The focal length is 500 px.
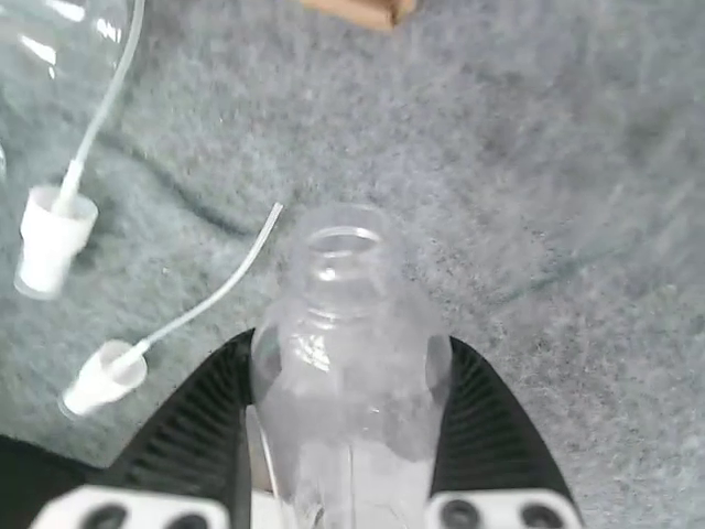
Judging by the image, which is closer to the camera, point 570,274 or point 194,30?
point 194,30

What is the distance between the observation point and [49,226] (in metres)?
0.183

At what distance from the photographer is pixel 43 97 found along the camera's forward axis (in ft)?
0.590

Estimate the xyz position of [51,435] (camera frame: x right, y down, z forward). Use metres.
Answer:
(-0.162, 0.088, 0.257)

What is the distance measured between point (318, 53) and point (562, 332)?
15.3cm

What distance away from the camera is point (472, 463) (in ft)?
0.288

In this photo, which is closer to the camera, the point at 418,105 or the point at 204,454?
the point at 204,454

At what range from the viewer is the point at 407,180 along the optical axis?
0.191 m

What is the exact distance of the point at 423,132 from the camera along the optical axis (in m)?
0.182

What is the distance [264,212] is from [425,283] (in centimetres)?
7.3

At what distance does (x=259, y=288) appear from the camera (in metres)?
0.214

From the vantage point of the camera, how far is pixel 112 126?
0.185m

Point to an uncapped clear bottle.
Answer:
(350, 314)

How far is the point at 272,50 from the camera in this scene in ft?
0.562

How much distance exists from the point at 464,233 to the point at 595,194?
51 millimetres

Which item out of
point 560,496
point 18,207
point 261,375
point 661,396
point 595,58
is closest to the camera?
point 560,496

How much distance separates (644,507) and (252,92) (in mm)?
289

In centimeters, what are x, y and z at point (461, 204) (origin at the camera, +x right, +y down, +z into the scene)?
(3.8, -2.4, 19.5)
